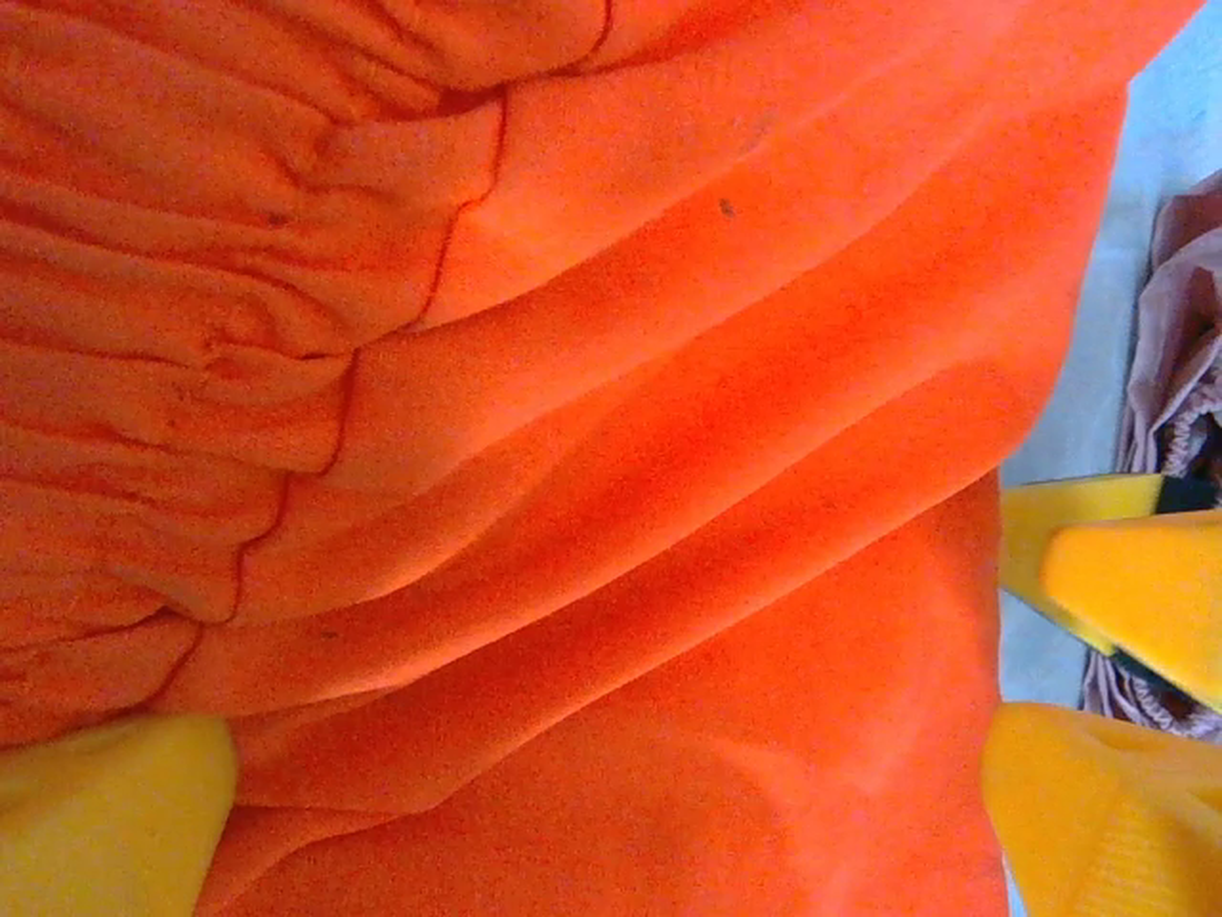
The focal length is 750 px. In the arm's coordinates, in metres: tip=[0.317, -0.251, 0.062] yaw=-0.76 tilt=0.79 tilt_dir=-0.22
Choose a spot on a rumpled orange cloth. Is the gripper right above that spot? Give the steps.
Rumpled orange cloth: pixel (631, 440)
Going straight down, the gripper lands at: (473, 676)
Offset right in the picture ≈ 0.025 m
Offset up in the picture ≈ 0.036 m
Picture right, in the arm's axes = (cos(yaw), sin(yaw)) = (cos(-0.76), sin(-0.76)) = (0.725, -0.689)
Picture up, in the arm's axes = (-sin(yaw), cos(yaw)) = (0.689, 0.725)
Move = offset right * picture right + offset up * picture up = 0.025 * (0.725, -0.689) + 0.036 * (0.689, 0.725) = (0.043, 0.009) m
New position = tip + move = (0.317, -0.251) + (0.043, 0.009) = (0.360, -0.242) m
Length of the move = sqrt(0.043^2 + 0.009^2) = 0.044 m
Lined up (within 0.02 m)? 0.044 >= 0.02, so no
